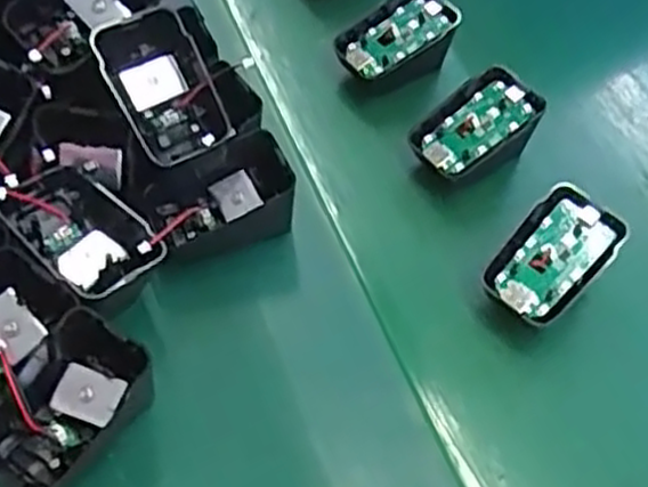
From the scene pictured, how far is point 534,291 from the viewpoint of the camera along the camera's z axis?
385mm

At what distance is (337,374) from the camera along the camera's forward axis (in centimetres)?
37.2

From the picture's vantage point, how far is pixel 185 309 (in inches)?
15.12

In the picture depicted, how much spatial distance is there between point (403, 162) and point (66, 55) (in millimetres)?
184

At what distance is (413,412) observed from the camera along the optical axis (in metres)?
0.370

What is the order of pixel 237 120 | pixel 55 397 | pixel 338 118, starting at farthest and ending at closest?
pixel 338 118, pixel 237 120, pixel 55 397

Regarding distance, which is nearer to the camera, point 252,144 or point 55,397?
point 55,397

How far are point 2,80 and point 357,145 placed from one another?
0.612 feet

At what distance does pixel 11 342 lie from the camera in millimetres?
352

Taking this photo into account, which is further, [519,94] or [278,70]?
[278,70]

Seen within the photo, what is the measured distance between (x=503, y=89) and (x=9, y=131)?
254 millimetres

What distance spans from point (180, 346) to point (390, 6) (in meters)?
0.250

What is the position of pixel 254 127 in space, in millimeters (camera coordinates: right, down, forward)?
(-33, -56, 411)

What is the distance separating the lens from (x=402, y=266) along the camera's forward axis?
1.415ft

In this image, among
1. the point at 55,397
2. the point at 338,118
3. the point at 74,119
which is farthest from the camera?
the point at 338,118

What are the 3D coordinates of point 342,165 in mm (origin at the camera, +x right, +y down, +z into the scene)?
(11, -43, 468)

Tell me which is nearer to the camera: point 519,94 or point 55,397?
point 55,397

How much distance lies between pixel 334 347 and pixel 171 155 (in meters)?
0.120

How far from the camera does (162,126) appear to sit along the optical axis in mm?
408

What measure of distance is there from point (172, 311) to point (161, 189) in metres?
0.061

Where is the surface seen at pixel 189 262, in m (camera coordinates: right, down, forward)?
(-0.062, 0.009, 0.394)

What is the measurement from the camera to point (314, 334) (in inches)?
15.13

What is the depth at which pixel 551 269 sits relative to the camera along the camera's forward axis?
39.2 cm
